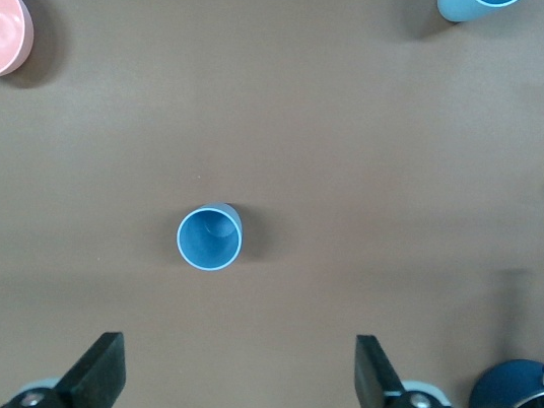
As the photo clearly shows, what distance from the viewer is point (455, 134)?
557 millimetres

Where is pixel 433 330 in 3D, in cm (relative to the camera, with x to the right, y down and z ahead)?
(25.2, 19.7, 61.0)

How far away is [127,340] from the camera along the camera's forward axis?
24.38 inches

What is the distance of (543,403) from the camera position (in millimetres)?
533

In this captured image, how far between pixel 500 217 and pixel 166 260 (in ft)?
1.645

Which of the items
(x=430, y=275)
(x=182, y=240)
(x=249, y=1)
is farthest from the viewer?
(x=430, y=275)

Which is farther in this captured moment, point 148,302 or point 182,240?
point 148,302

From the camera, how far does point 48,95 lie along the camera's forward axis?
55.4 cm

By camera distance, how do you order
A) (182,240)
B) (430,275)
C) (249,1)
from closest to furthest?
1. (182,240)
2. (249,1)
3. (430,275)

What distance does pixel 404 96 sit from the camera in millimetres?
549

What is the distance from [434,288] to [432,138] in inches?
8.92

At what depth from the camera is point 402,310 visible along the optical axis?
60.5 centimetres

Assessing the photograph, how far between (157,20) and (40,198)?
312 millimetres

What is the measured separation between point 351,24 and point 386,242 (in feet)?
1.024

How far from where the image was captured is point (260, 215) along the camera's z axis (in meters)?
0.582

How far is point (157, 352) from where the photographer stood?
2.041 feet

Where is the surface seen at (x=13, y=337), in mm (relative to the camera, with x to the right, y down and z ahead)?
(-413, 213, 620)

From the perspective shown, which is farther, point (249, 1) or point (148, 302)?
point (148, 302)

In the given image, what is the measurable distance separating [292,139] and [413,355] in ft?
1.271

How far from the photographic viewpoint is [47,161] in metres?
0.571

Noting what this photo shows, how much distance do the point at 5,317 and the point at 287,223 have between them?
0.471 m

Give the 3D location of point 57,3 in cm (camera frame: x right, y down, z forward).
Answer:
(-29.6, -27.6, 53.2)
